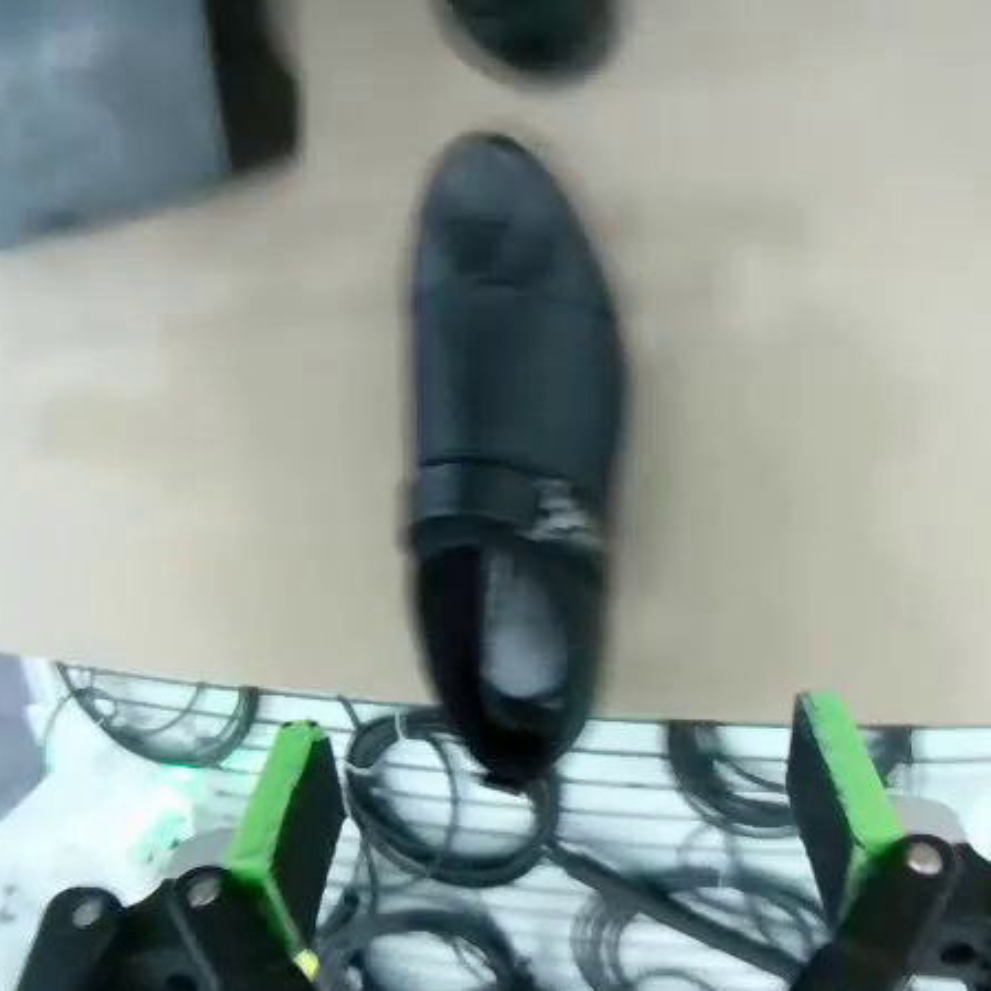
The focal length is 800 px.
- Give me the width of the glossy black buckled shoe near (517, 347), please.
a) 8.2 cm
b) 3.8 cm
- a
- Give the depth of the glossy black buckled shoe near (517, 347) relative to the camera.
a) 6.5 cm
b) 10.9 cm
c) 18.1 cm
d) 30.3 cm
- d
